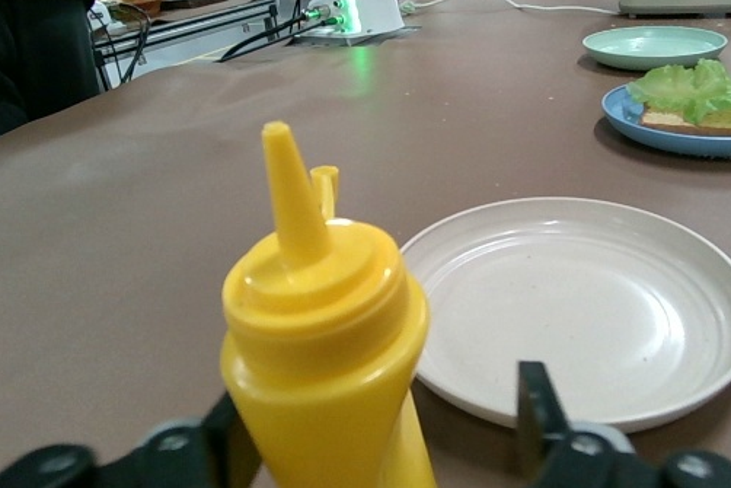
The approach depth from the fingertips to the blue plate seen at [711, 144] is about 32.2 cm.
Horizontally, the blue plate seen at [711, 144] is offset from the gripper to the right.
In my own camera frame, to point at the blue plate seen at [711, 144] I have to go up.
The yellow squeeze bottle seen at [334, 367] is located 6.4 cm from the end effector's fingertips.
